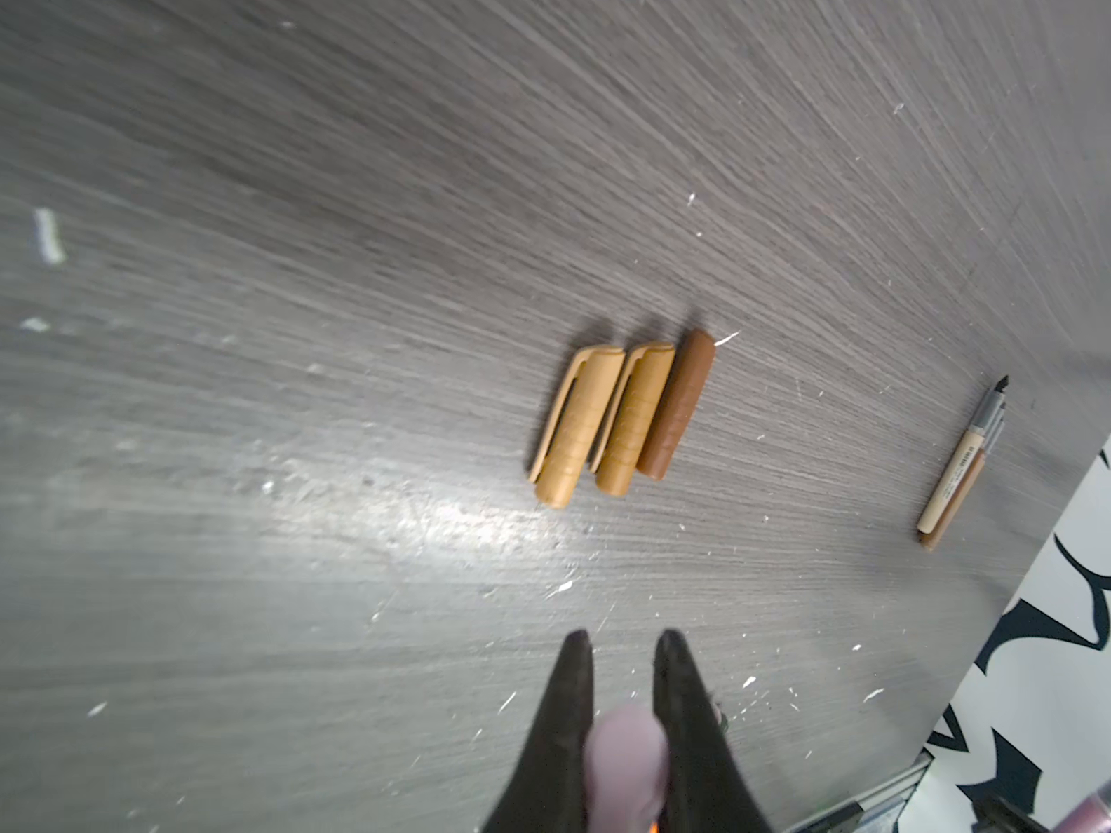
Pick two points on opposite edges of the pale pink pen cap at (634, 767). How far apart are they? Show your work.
True size ≈ 1.1 cm
Endpoints: (584, 767), (667, 767)
Size in the image = 667 - 584 = 83 px
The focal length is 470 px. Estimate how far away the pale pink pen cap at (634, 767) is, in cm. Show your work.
Depth = focal length × true size / size in the image = 470 × 1.1 / 83 = 6.2 cm
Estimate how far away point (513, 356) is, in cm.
15.4
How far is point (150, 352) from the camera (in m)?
0.109
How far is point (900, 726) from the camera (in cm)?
55.8
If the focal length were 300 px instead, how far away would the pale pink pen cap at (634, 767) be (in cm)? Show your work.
Depth = focal length × true size / size in the image = 300 × 1.1 / 83 = 4.0 cm
